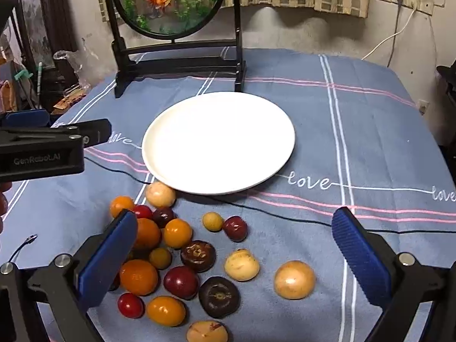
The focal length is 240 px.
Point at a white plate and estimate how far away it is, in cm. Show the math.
Pixel: (219, 142)
Edge pixels: (142, 147), (295, 139)
Span in the image = √((295 − 142)² + (147 − 139)²) = 153 px
Actual span ≈ 25.3 cm
Distance = focal length × actual span ÷ span in the image = 240 × 25.3 ÷ 153 = 39.7 cm
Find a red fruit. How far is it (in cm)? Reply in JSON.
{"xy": [130, 306], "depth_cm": 19.5}
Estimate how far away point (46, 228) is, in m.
0.28
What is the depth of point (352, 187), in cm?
31.7
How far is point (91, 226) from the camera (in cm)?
29.4
